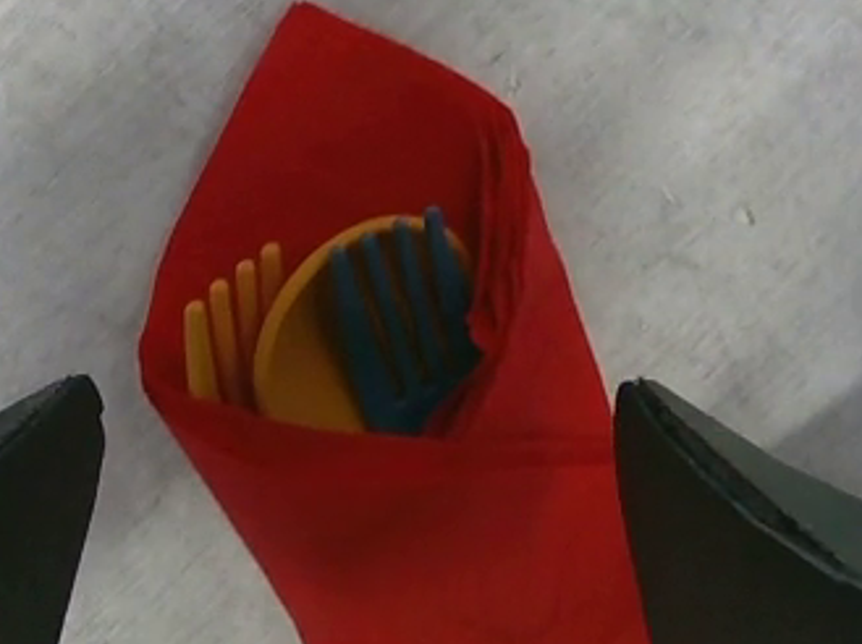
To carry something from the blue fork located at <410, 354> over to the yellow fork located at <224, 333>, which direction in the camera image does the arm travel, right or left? left
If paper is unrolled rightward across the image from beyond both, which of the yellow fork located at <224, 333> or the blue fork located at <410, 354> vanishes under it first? the yellow fork
